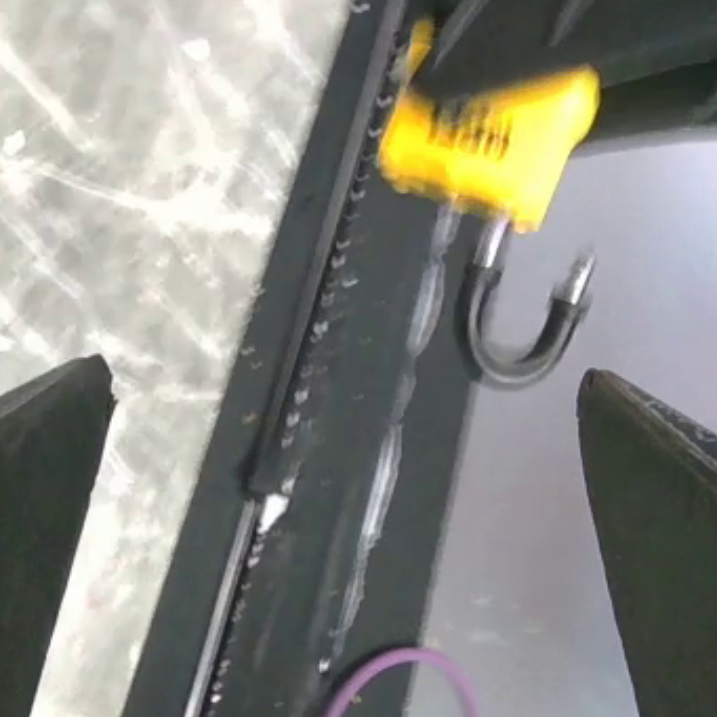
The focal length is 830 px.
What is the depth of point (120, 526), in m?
0.38
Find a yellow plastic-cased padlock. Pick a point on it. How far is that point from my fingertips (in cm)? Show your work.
Where the fingertips would meet: pixel (342, 385), depth ≈ 14.9 cm
Yellow plastic-cased padlock: pixel (493, 156), depth ≈ 19.9 cm
Forward = object depth − fingertip depth = 19.9 − 14.9 = 5.0 cm
Right of the fingertips ≈ 3.4 cm
Down from the fingertips ≈ -4.9 cm
Distance = √(forward² + right² + down²) = √(5.0² + 3.4² + (-4.9)²) = 7.8 cm
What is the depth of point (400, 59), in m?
0.50
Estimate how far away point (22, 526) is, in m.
0.11
